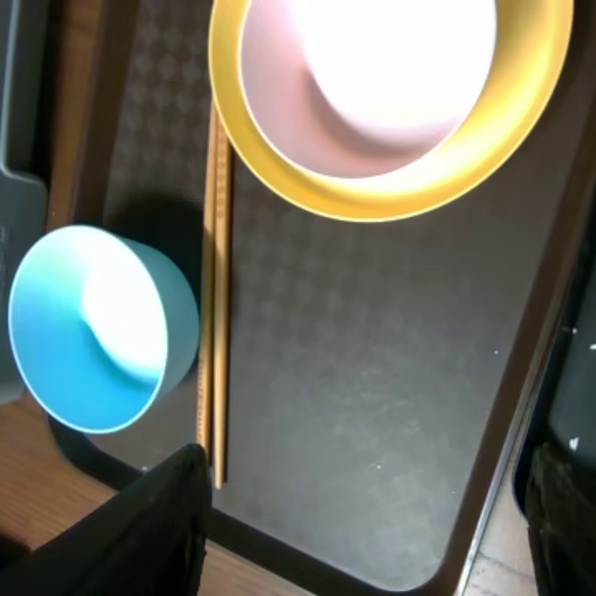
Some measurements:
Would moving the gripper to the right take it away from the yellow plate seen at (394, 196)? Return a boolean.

False

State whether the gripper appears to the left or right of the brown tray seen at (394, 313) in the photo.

Left

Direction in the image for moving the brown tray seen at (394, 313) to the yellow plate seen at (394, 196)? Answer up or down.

Up

